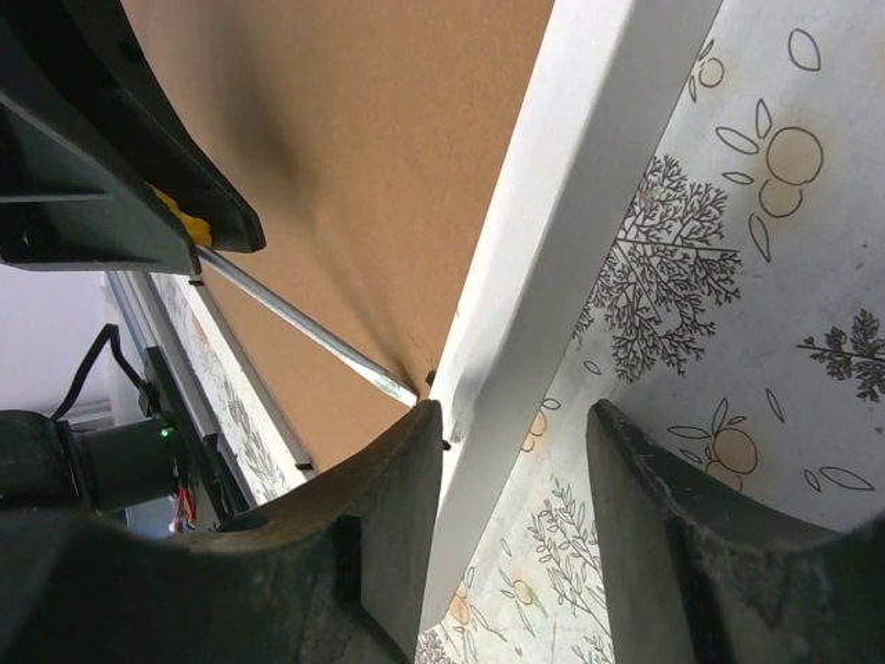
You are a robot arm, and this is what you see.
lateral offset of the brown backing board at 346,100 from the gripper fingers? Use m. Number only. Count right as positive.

-0.051

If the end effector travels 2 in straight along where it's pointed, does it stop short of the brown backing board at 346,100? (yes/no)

yes

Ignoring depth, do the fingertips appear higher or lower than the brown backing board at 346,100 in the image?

lower

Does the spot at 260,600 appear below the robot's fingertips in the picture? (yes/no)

yes

